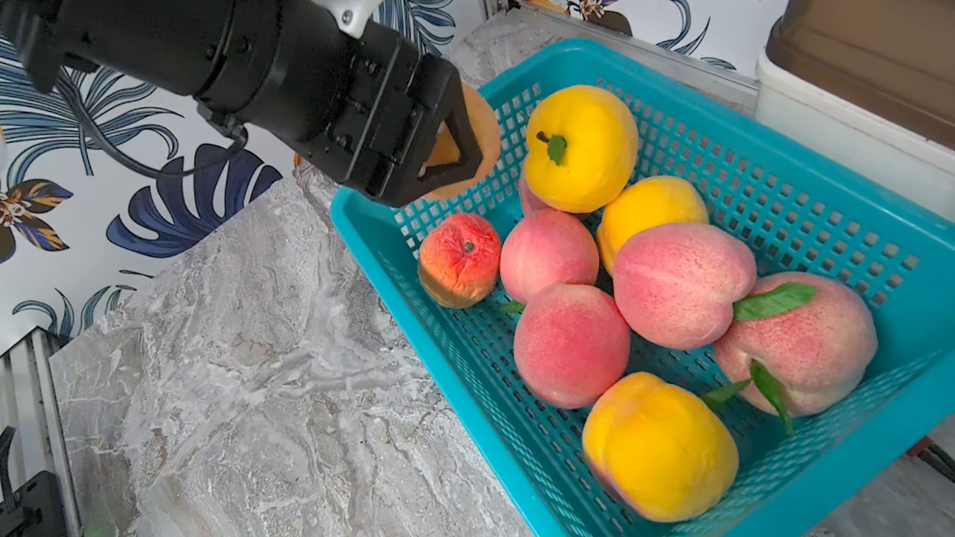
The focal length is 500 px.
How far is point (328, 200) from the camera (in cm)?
57.6
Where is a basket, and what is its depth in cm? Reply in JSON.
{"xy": [949, 295], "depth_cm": 25.8}
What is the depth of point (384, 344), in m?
0.451
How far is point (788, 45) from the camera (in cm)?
29.6
